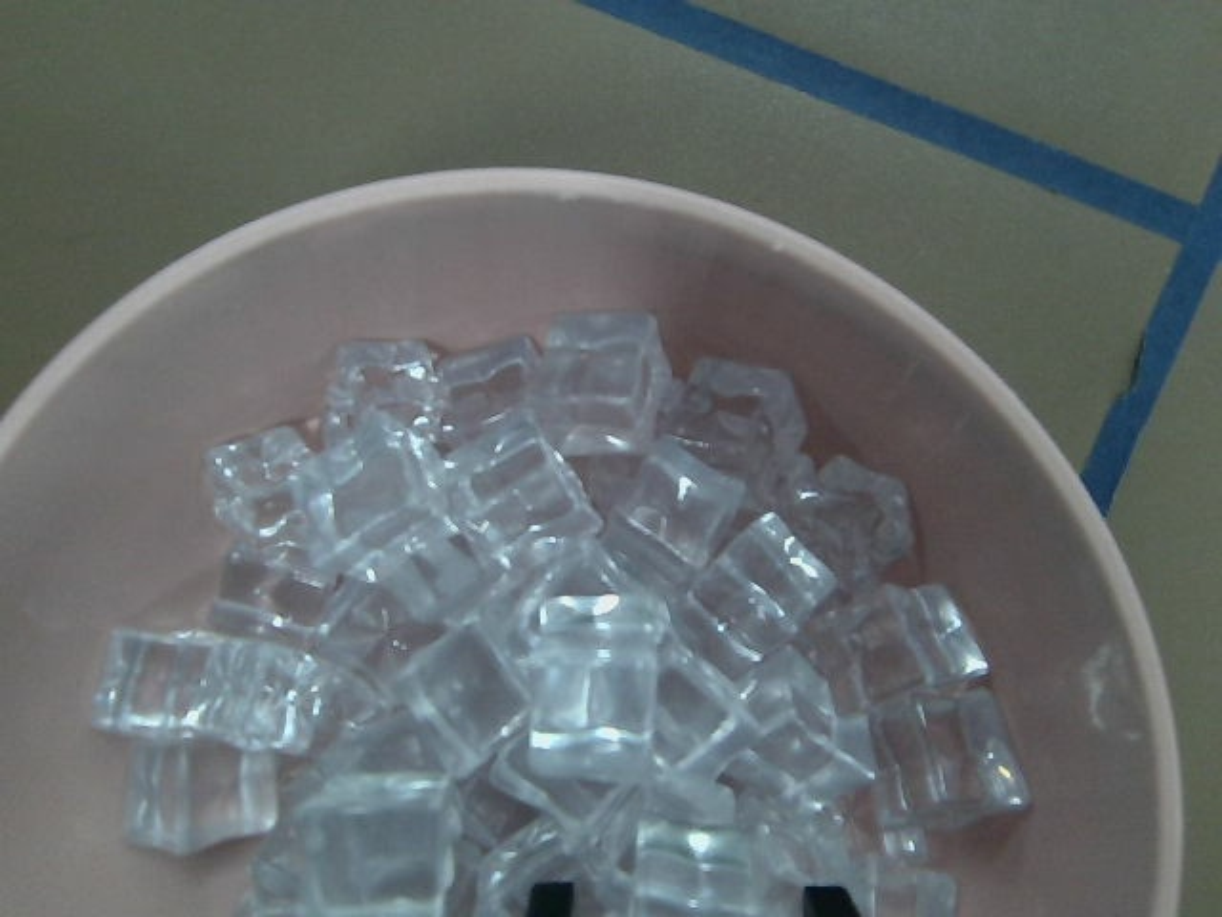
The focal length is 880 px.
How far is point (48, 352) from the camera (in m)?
0.233
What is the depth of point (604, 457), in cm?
17.7
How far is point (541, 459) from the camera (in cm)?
17.7
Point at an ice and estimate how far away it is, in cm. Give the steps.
Pixel: (197, 793)
Opposite edges: (126, 798), (275, 798)
Apparent span = 275 - 126 = 149 px
Actual span: about 2.9 cm
Distance from the camera = focal length * actual span / apparent span = 880 * 2.9 / 149 = 17.1 cm
